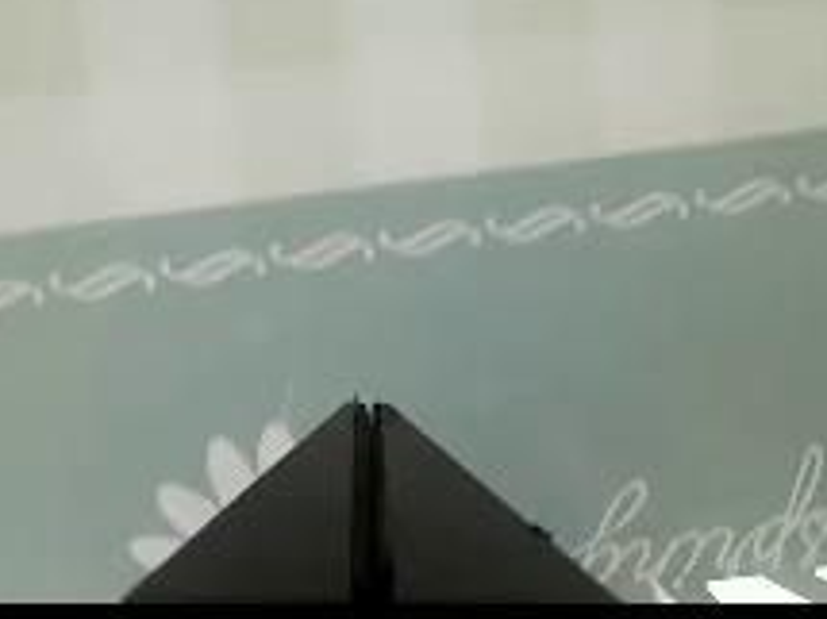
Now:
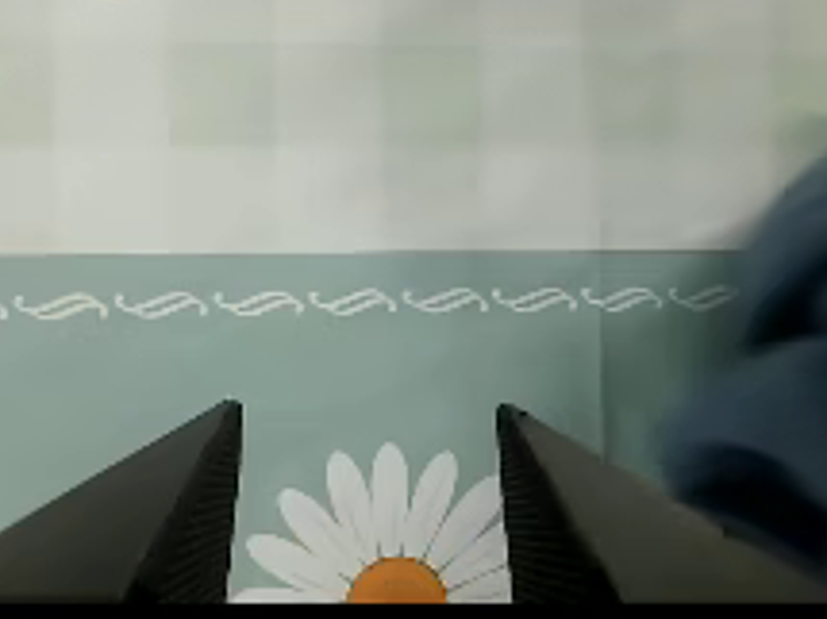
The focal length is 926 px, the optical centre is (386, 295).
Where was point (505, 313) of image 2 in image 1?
[392, 261]
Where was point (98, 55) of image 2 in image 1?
out of view
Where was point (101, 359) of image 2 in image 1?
out of view
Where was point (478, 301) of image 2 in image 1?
[359, 251]
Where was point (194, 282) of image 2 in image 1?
[24, 268]
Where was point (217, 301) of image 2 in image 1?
[54, 287]
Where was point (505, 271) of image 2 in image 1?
[387, 212]
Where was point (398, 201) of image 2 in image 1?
[249, 145]
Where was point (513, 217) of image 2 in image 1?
[391, 146]
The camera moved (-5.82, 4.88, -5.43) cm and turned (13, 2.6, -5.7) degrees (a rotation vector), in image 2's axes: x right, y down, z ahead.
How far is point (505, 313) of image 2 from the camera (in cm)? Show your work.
Same point in image 1: (392, 261)
Lens distortion: small
Corrected for the turn = (392, 261) rotated by (-13, -2.6, 5.7) degrees = (342, 472)
Parallax in x = 342 - 505 = -163 px
Pixels from centre = 342 - 386 = -44 px
Depth = (focal length * move right - pixels from centre * move ahead) / parallax = (926 * (-5.82) - (-44) * (-5.43)) / (-163) = (-5389.32 - 238.92) / (-163) = -5628.24 / (-163) = 34.5 cm
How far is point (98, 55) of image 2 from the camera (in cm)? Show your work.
Same point in image 1: out of view, so can't triangulate
Estimated depth: about 32.9 cm
